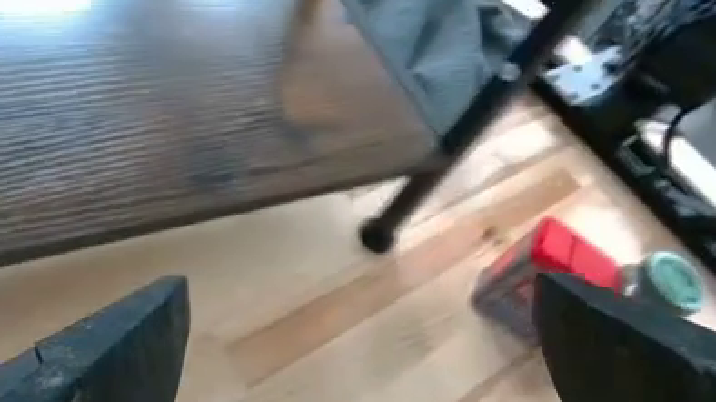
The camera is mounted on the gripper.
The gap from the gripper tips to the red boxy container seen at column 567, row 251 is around 34.7 cm.
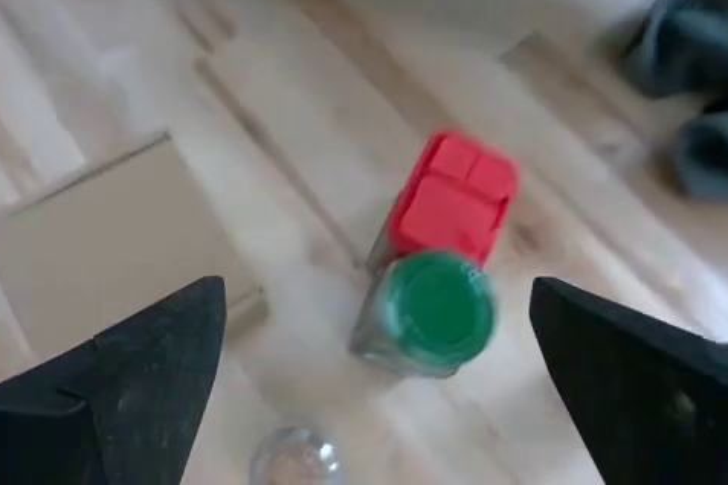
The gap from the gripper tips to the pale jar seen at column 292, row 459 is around 13.9 cm.
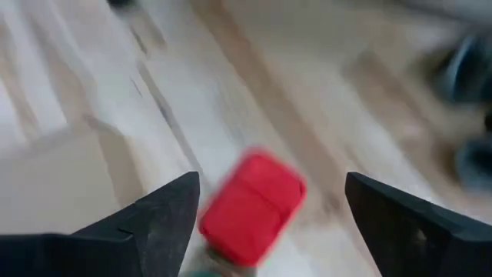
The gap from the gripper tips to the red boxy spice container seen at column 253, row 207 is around 5.0 cm.
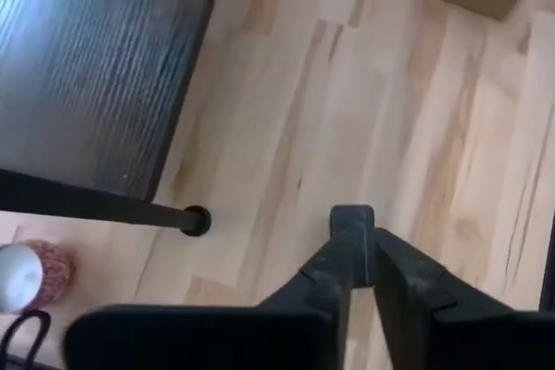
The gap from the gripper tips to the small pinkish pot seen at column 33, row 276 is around 30.4 cm.
